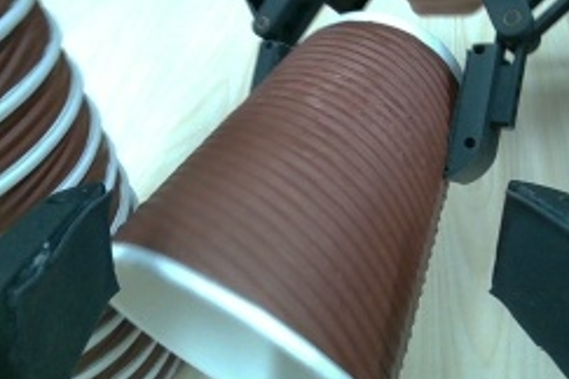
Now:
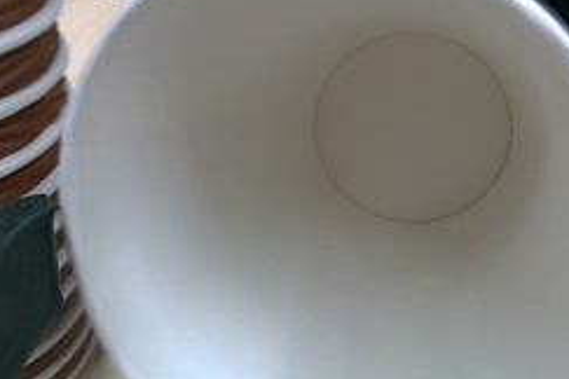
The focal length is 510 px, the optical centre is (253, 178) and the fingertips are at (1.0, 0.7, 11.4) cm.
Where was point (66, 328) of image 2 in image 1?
[148, 350]
